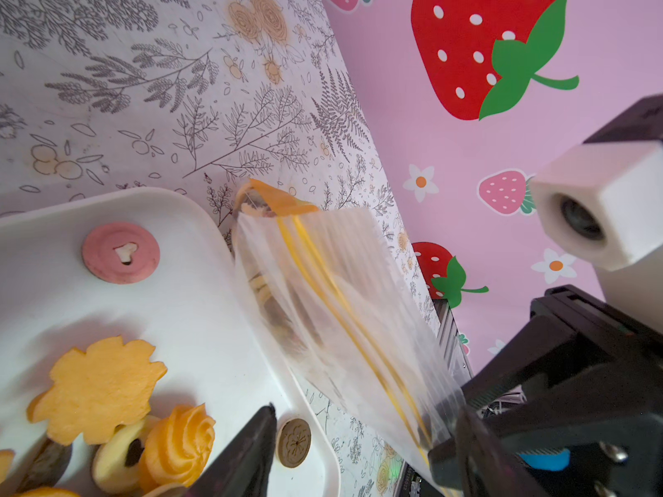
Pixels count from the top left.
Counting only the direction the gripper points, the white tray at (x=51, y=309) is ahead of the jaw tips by 0.039m.
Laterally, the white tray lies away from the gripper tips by 0.141m left.
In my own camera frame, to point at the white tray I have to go up.
